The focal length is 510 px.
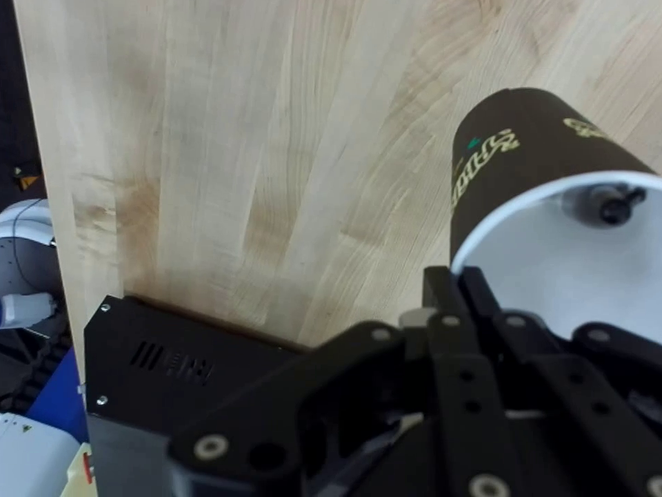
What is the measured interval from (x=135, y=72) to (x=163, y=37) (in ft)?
0.137

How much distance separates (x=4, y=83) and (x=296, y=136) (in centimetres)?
150.8

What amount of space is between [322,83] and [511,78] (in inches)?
5.32

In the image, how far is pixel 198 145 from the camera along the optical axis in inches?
17.25

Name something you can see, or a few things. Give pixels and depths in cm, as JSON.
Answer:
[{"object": "wooden counter", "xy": [333, 139], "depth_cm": 40.7}, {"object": "plastic cup", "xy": [585, 269], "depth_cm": 20.0}]

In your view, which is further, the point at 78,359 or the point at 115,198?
the point at 78,359

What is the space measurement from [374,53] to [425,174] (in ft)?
0.354

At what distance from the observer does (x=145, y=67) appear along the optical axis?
1.298 ft

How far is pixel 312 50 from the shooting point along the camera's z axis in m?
0.360

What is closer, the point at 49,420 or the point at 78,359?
the point at 78,359

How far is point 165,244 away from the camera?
0.534 meters

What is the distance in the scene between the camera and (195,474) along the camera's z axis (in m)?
0.080

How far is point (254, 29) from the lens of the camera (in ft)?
1.173

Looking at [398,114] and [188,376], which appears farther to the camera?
[188,376]

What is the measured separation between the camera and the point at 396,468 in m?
0.083

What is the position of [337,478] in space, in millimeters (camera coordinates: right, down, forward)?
(2, 49, 108)

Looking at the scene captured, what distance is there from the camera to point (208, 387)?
0.551 meters

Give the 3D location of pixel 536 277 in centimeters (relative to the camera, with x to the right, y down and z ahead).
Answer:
(8.7, 1.2, 21.0)
